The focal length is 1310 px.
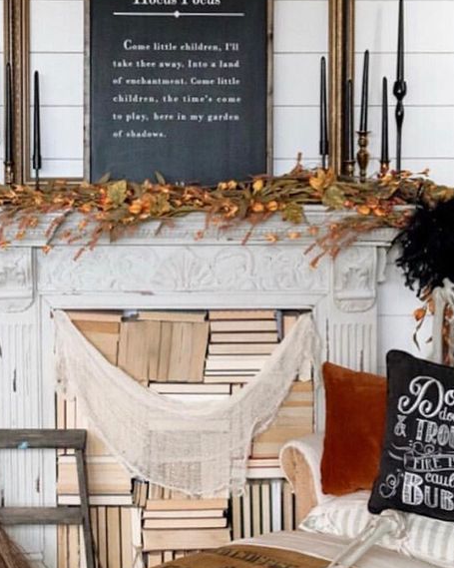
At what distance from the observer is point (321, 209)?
3.75 m

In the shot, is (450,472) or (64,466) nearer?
(450,472)

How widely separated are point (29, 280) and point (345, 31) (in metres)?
1.20

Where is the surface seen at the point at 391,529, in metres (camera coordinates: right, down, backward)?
(0.40, 0.60, -3.21)

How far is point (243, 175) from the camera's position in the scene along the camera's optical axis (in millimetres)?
3904

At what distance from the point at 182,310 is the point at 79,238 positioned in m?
0.38

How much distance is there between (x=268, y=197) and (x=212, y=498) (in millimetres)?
926

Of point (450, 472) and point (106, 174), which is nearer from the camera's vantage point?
point (450, 472)

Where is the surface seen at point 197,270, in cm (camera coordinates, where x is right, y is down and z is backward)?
(-9, -4, -386)

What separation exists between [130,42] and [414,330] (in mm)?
1219

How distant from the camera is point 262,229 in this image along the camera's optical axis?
12.4ft

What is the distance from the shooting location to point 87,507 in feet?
12.2

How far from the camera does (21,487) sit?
3906 millimetres

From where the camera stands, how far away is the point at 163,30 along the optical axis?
3.89m

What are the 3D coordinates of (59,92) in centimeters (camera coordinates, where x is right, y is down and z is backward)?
(-50, -58, -392)

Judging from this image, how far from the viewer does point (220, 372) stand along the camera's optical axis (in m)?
3.91

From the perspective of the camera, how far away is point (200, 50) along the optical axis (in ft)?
12.8

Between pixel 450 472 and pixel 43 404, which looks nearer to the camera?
pixel 450 472

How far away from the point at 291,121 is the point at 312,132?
72 mm

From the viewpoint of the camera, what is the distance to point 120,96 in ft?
12.8

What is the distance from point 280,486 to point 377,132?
1.12 metres
